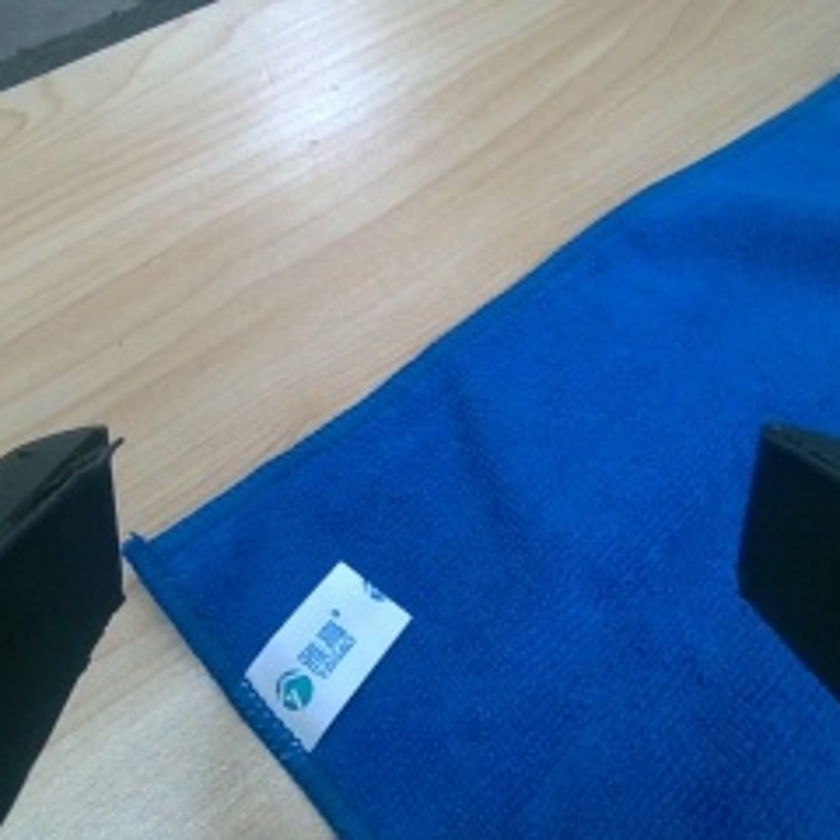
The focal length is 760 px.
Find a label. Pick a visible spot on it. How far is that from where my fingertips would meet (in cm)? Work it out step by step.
Where the fingertips would meet: at (412, 470), depth ≈ 11.4 cm
Label: at (313, 666), depth ≈ 16.1 cm
Ahead = object depth - fingertip depth = 16.1 - 11.4 = 4.7 cm
Right of the fingertips ≈ -1.7 cm
Down from the fingertips ≈ 4.5 cm
Straight-line distance = √(ahead² + right² + down²) = √(4.7² + (-1.7)² + 4.5²) = 6.7 cm
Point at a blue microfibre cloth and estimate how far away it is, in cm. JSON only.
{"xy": [834, 288], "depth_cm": 21.8}
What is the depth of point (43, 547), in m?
0.077
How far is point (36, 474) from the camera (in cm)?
8.3
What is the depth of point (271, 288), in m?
0.217
